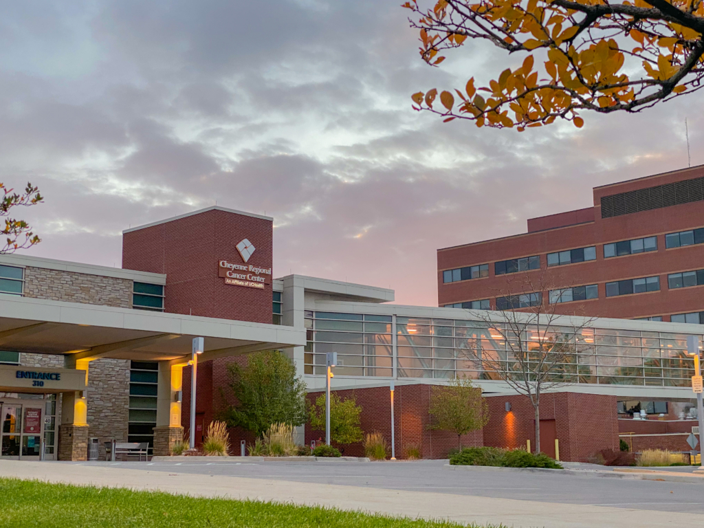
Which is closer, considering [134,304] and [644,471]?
[644,471]

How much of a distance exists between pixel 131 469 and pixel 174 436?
57.7 ft

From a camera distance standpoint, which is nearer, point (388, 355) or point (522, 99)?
point (522, 99)

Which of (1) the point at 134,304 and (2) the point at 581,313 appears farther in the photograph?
(2) the point at 581,313

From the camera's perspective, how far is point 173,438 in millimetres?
36000

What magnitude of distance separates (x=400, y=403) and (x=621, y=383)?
22.5 metres

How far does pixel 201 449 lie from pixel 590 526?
2713 cm

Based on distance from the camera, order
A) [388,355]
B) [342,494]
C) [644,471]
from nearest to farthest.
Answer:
[342,494] → [644,471] → [388,355]

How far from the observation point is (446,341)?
156 ft

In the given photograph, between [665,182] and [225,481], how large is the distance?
60.5 m

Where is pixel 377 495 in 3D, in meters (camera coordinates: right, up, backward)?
(0.39, -3.57, -12.88)

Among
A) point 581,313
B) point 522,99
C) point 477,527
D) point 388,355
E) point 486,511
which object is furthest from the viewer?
point 581,313

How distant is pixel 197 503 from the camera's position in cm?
995

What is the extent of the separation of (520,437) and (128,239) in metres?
22.5

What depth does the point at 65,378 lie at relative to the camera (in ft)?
110

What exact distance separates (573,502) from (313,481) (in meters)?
5.48

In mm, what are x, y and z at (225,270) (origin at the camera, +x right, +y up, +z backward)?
(-6025, -312, -39906)

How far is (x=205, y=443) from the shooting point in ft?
102

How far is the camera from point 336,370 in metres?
45.0

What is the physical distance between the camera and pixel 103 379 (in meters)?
38.2

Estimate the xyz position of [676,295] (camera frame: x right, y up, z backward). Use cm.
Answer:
(2534, -245, -6531)

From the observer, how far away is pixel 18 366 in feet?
111

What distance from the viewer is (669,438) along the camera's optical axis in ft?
151
